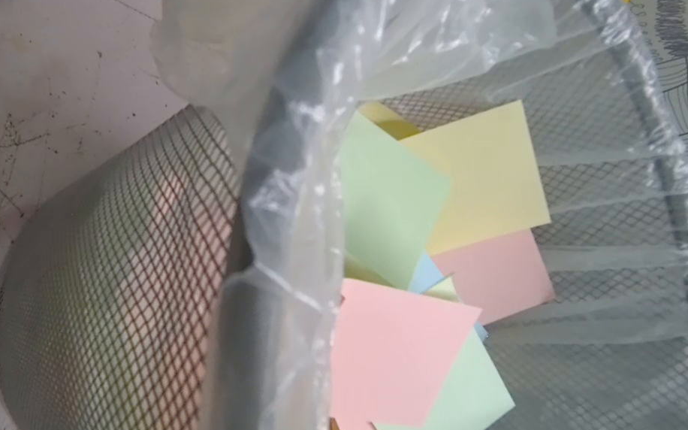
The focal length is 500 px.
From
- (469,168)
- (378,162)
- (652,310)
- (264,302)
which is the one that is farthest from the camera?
(652,310)

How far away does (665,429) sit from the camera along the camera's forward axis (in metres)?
0.250

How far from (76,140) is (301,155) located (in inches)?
10.58

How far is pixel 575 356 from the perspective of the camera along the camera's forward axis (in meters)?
0.268

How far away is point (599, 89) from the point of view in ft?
0.699

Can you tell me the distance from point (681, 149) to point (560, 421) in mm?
123

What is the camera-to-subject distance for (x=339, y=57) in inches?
3.66

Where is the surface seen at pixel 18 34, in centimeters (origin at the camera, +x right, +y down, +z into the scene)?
(-20.0, -10.5, 27.3)

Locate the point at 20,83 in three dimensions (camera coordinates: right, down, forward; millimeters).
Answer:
(-197, -76, 272)

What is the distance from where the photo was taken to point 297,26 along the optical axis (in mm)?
93

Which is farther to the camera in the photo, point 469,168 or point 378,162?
point 469,168

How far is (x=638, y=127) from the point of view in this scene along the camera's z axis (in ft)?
0.723

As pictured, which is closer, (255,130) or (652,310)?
(255,130)

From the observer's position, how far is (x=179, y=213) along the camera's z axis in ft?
0.470

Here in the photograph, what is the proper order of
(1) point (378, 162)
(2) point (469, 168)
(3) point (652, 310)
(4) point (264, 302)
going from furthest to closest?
(3) point (652, 310)
(2) point (469, 168)
(1) point (378, 162)
(4) point (264, 302)

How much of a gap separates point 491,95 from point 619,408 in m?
0.143

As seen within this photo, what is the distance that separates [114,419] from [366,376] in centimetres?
9.0

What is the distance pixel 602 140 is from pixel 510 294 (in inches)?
2.95

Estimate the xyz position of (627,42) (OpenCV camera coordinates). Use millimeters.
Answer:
(92, -55, 197)

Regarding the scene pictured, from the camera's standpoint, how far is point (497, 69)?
0.214 m

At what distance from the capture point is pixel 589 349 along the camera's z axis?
266mm

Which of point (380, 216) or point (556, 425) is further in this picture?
point (556, 425)

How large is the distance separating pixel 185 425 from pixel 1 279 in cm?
20.6
